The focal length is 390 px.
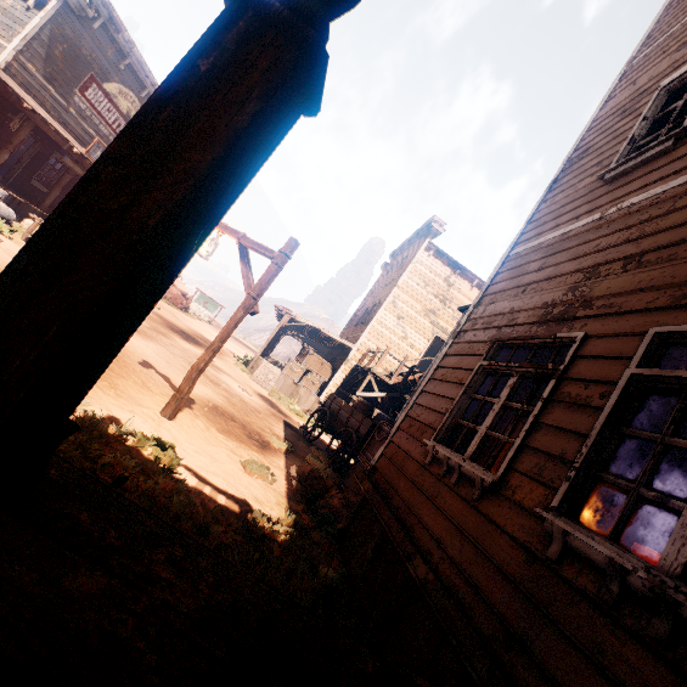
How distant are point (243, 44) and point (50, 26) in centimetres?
1872

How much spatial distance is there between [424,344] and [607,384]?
18.2 metres

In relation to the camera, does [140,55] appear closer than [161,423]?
No

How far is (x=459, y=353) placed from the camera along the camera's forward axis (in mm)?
5435

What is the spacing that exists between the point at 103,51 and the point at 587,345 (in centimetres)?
2058

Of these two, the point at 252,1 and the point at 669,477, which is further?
the point at 669,477

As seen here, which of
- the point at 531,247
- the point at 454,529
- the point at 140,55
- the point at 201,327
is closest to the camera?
the point at 454,529

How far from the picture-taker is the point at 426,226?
21.6 m

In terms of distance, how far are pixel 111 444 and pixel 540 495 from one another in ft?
13.2

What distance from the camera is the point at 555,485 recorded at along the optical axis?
2.69 m

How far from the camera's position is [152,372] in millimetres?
7793

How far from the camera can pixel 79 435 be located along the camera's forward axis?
11.6ft

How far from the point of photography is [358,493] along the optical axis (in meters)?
7.82

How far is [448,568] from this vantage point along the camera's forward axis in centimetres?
314

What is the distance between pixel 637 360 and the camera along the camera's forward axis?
2670 millimetres

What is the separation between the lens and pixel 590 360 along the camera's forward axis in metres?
3.13

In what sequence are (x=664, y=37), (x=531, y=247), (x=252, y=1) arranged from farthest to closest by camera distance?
(x=664, y=37) → (x=531, y=247) → (x=252, y=1)

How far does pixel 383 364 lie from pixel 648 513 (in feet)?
47.4

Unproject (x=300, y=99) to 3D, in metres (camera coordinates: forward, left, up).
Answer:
(1.32, 0.15, 0.85)

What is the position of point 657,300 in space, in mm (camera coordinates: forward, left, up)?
(2876, -2292, 314)

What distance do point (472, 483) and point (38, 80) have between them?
768 inches

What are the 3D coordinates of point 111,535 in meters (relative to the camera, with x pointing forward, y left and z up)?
(1.28, 0.75, -0.62)

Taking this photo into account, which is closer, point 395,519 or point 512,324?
point 395,519
